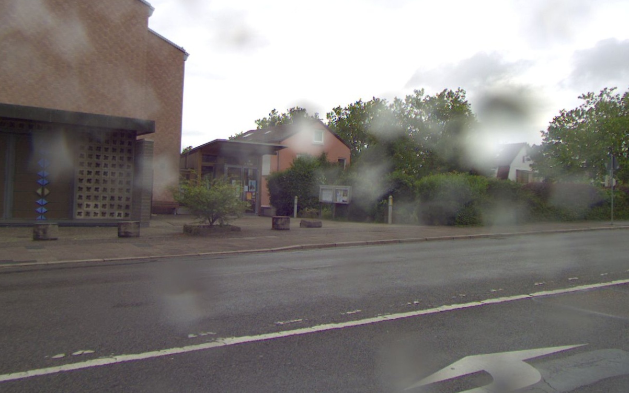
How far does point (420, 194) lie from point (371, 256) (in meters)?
11.9

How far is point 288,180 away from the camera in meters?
29.6

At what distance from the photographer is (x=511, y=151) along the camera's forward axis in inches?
2839

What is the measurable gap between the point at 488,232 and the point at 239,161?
14600mm

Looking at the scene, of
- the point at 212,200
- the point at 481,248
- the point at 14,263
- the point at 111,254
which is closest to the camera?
the point at 14,263

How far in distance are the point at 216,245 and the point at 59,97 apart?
13.4 metres

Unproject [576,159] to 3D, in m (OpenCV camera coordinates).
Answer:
(27.65, -3.87, 57.33)

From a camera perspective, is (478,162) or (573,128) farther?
(573,128)

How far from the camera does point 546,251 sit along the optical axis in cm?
1209

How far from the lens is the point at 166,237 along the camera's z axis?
13.7m

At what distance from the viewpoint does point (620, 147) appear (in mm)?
50215

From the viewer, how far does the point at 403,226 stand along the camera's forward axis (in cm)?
1905

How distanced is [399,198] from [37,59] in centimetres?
1692

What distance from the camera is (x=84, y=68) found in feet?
72.5

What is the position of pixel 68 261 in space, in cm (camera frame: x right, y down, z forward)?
(-495, 126, 1000)

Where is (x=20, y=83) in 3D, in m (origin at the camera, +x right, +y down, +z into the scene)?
(-12.36, -4.58, 20.51)

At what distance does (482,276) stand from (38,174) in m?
16.0

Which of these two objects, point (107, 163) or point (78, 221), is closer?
point (78, 221)

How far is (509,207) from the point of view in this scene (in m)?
23.8

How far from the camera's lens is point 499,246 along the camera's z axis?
519 inches

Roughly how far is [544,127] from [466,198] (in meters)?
39.1

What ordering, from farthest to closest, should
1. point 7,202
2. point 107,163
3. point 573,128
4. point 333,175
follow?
point 573,128, point 333,175, point 107,163, point 7,202

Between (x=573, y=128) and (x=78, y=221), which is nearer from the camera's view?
(x=78, y=221)
